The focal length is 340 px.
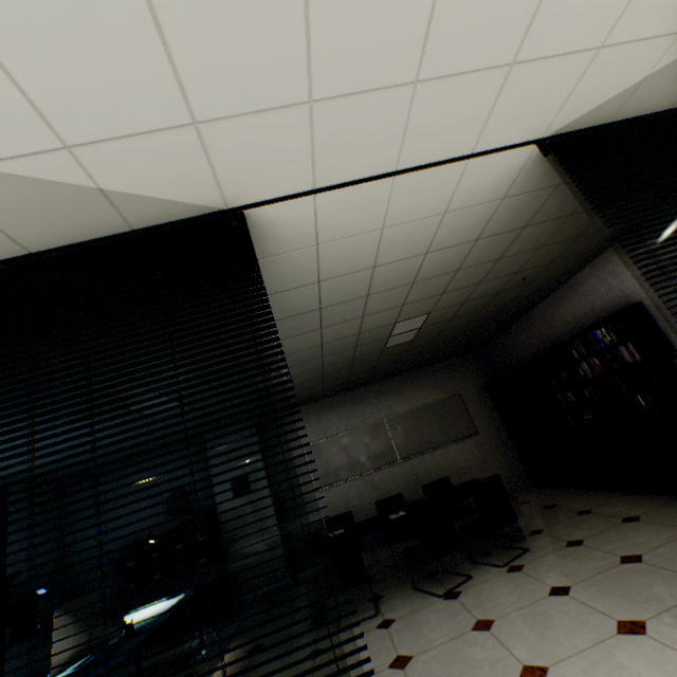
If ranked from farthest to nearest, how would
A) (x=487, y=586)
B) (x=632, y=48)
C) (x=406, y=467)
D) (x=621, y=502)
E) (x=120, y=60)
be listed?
(x=406, y=467), (x=621, y=502), (x=487, y=586), (x=632, y=48), (x=120, y=60)

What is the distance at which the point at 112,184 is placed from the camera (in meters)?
1.53

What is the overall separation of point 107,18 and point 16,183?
790mm

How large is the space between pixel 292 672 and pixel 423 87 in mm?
4631

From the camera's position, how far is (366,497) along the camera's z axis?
6.73 m

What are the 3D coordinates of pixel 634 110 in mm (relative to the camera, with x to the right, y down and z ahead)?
(1909, -1472, 2186)

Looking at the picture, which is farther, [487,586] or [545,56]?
[487,586]

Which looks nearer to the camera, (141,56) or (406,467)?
(141,56)

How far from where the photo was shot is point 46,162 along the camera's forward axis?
1.36m

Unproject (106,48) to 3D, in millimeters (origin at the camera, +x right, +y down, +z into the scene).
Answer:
(-761, -952, 1109)

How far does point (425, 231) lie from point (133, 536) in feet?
24.4

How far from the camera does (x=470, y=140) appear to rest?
6.47ft

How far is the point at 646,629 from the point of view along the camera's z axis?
7.18 feet

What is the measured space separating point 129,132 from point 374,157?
1.17 m

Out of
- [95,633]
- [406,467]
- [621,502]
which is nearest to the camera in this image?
[95,633]

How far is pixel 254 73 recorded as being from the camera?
1311mm

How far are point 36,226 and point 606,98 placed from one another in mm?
3185

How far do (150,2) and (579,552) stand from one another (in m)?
5.11

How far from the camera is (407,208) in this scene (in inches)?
93.0

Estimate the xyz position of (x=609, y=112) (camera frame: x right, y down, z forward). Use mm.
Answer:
(1710, -1423, 2133)

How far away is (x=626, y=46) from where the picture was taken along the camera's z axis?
173cm

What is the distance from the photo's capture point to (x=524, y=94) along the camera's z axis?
5.91 ft

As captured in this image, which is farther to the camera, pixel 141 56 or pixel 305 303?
pixel 305 303
